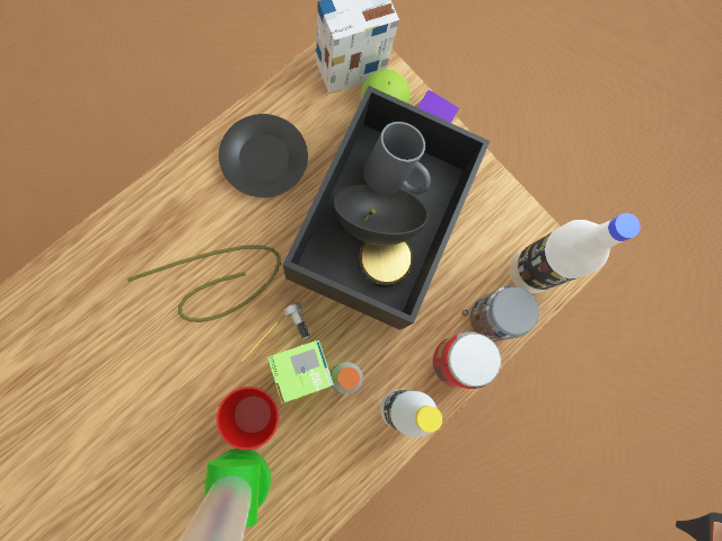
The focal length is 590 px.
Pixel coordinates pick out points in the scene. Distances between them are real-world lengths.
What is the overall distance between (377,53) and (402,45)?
0.976 m

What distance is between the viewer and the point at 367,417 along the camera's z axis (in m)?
0.918

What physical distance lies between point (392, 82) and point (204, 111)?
0.961 meters

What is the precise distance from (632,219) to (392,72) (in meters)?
0.452

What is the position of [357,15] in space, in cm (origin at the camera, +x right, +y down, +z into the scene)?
(-0.5, -36.7, 85.4)

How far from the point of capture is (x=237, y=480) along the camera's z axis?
2.402 feet

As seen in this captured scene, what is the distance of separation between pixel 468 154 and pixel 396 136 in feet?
0.399

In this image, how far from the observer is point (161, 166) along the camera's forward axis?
3.144 feet

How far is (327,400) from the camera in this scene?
0.917 meters

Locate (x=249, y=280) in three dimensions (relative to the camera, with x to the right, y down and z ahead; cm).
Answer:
(-17.5, 1.5, 93.9)

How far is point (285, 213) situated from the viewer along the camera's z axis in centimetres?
96.3

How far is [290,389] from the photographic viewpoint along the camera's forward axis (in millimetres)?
791

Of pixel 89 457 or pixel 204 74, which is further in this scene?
pixel 204 74

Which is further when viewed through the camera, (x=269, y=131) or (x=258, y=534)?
(x=269, y=131)

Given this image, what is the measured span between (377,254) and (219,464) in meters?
0.381

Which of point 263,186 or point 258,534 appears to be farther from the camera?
point 263,186

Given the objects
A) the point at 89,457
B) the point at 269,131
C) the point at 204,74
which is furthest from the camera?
the point at 204,74

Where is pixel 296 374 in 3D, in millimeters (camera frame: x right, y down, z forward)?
(-86, 139, 795)

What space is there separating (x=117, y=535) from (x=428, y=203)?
2.255 ft

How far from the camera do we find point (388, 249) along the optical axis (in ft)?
3.049

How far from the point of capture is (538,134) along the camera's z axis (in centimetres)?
182.6

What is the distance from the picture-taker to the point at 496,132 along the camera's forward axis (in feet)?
5.954

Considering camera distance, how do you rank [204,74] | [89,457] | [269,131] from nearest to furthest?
[89,457] → [269,131] → [204,74]
